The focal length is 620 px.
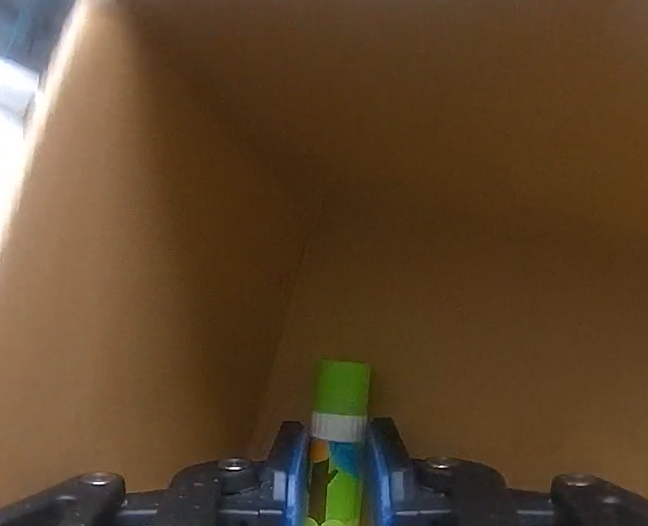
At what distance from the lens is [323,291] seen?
0.701 ft

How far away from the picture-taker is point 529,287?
0.19 meters

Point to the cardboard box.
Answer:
(616, 248)

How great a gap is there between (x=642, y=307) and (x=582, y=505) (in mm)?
117

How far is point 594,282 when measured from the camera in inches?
7.22

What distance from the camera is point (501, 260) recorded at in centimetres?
19.5

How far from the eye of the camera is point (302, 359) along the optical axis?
210 mm

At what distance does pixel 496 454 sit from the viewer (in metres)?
0.18

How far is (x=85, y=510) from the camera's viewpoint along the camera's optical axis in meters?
0.08

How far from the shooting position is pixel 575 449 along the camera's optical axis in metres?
0.17

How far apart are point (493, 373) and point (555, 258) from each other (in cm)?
4.2

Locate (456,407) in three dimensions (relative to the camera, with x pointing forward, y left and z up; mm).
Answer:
(188, -41, -45)

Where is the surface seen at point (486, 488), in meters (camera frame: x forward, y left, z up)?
(0.086, -0.024, -0.034)
